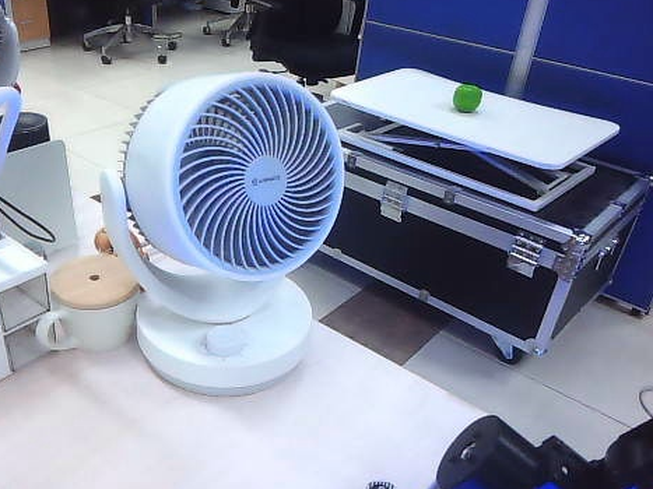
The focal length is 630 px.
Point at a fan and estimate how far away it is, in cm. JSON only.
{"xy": [234, 182], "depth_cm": 58.1}
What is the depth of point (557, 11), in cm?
189.5
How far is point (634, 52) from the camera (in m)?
1.784
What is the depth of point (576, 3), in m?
1.848
